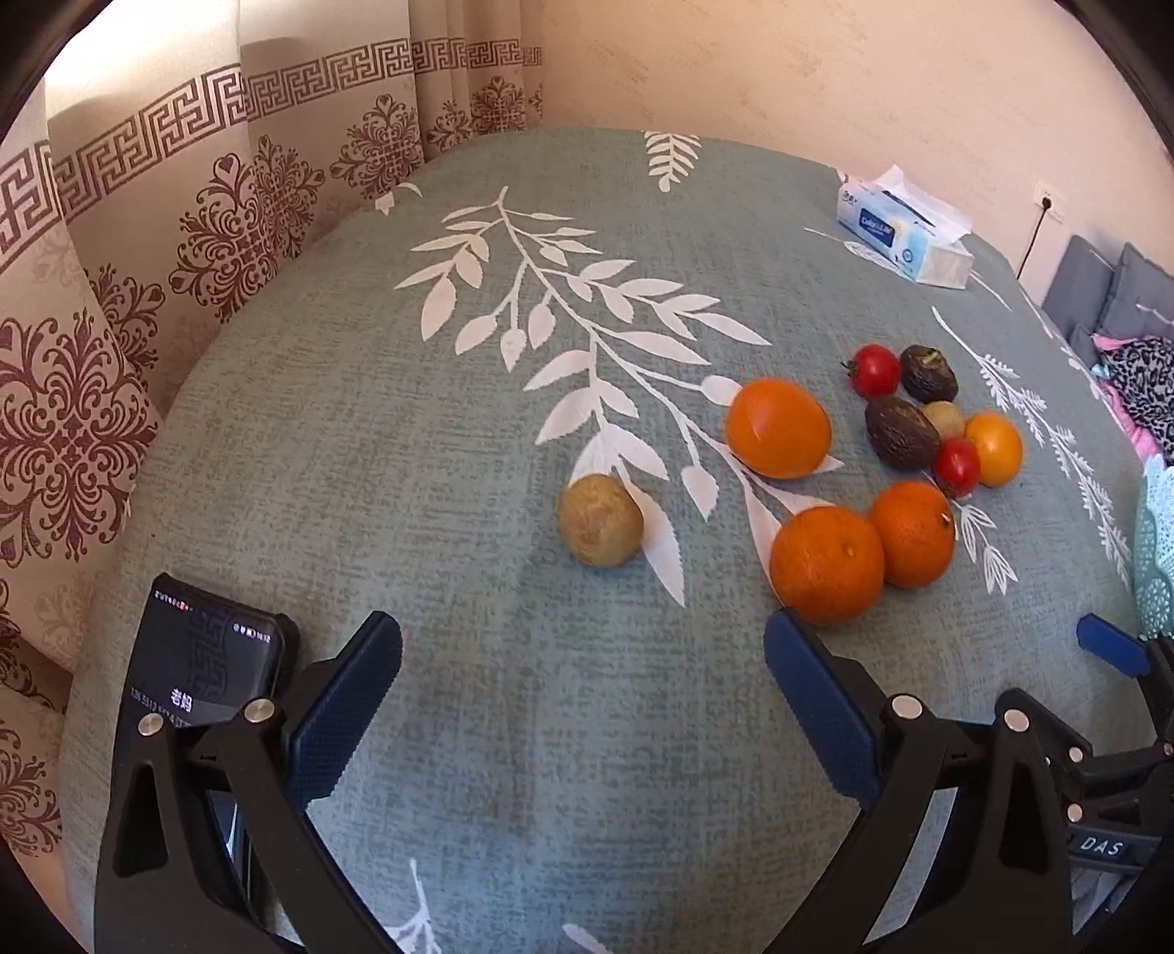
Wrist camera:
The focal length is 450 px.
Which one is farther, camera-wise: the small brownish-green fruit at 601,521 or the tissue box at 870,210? tissue box
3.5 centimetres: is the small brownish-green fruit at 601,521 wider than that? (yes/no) no
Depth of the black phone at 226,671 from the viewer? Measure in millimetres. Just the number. 98
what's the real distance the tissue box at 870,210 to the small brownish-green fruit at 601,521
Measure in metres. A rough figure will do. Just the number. 0.40
